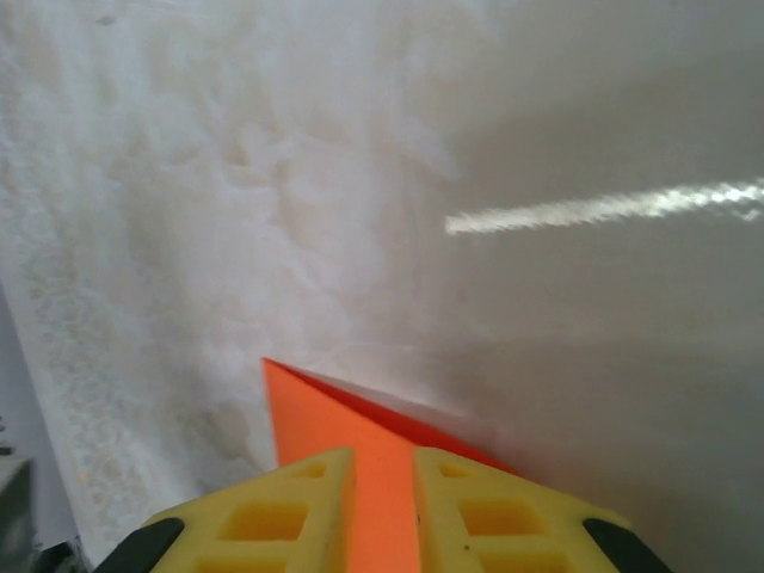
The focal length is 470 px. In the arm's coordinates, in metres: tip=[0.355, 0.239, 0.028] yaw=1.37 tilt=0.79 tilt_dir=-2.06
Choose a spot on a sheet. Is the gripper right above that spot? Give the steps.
Sheet: at (309, 412)
Going straight down, the gripper lands at: (439, 433)
Offset right in the image ≈ -0.047 m
Offset up in the image ≈ -0.012 m (measured parallel to the ground, though from here the point appears above the landing spot)
Image right, in the arm's axes = (cos(yaw), sin(yaw)) = (cos(1.37), sin(1.37)) = (0.199, 0.980)
Image up, in the arm's axes = (-sin(yaw), cos(yaw)) = (-0.980, 0.199)
Move = offset right × image right + offset up × image up = -0.047 × (0.199, 0.980) + (-0.012) × (-0.980, 0.199) = (0.002, -0.048) m
New position = tip + move = (0.355, 0.239) + (0.002, -0.048) = (0.357, 0.191) m
Distance to move = √(0.002² + (-0.048)²) = 0.048 m
Lined up (within 0.02 m)? 0.048 ≥ 0.02, so no
